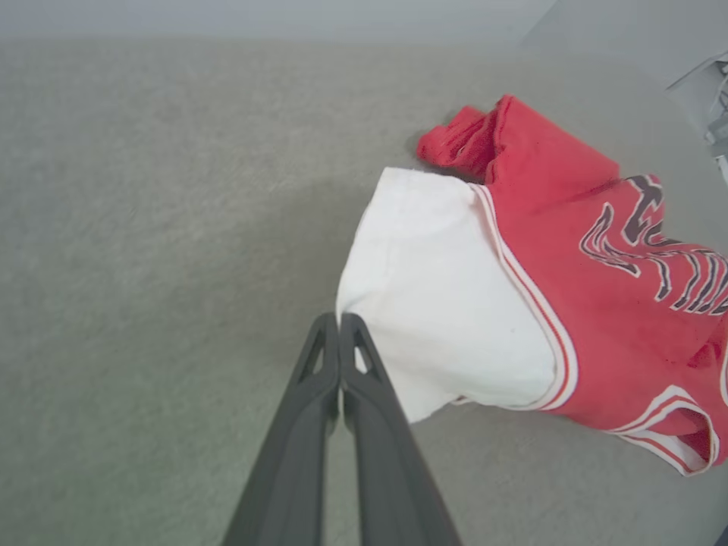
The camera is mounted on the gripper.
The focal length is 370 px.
Along the optical axis, pixel (246, 229) is offset behind pixel (93, 324) by 4.3 cm.
Going straight from pixel (246, 229) to pixel (723, 405) covers 35.9 cm.
Judging by eye, pixel (717, 525) is 29.7 cm from the camera.
The camera's distance to pixel (411, 159) is greater than its distance to pixel (522, 244) by 6.0 cm.
The distance between the lens and pixel (187, 216) is 19.4 cm.
